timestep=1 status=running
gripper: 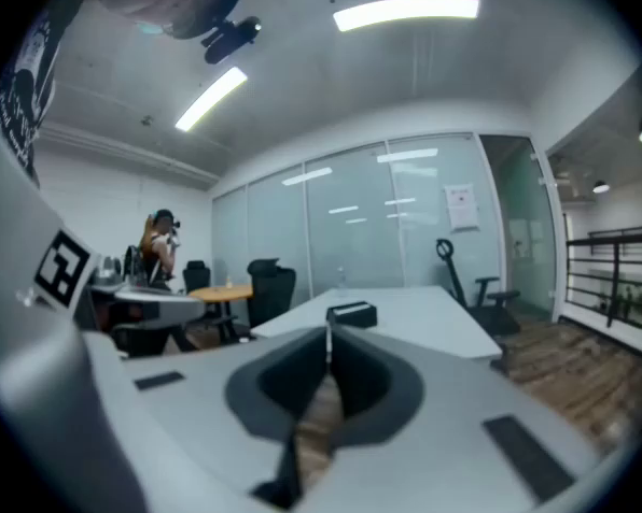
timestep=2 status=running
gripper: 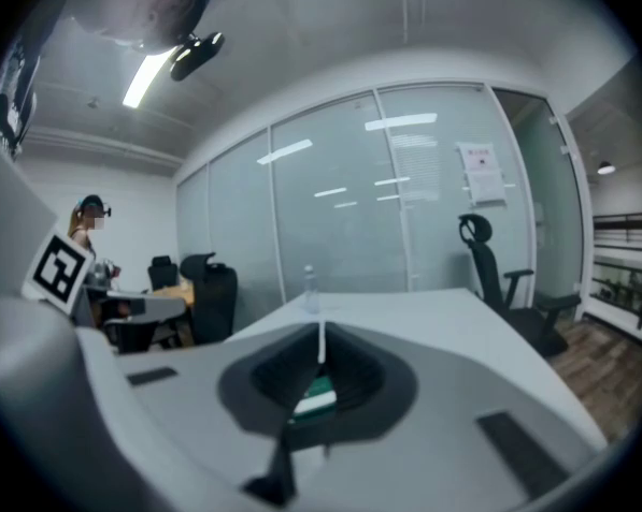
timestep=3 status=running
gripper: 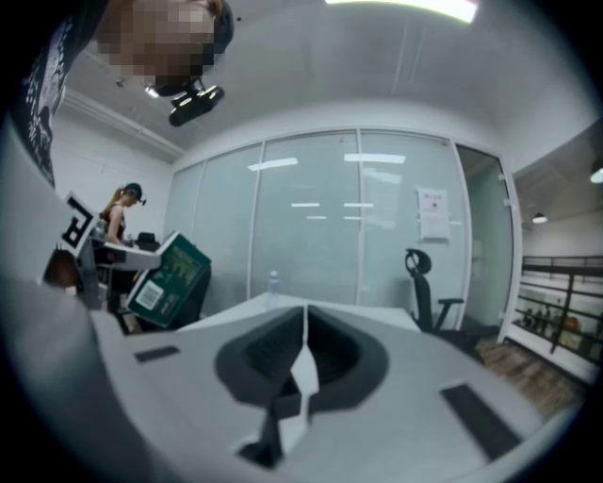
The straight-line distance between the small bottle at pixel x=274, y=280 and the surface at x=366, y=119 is 1.86 m.
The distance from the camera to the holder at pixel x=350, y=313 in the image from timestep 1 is 0.67 m.
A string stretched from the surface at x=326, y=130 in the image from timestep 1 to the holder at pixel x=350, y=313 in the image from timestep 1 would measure 2.37 m.
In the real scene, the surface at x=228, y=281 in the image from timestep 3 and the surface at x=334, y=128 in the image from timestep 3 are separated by 2.11 m, point to point.
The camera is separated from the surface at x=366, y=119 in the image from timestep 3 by 1.23 m.
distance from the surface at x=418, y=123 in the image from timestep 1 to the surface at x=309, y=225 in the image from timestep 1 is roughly 1.88 m
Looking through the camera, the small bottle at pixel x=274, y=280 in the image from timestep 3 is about 0.75 m away.
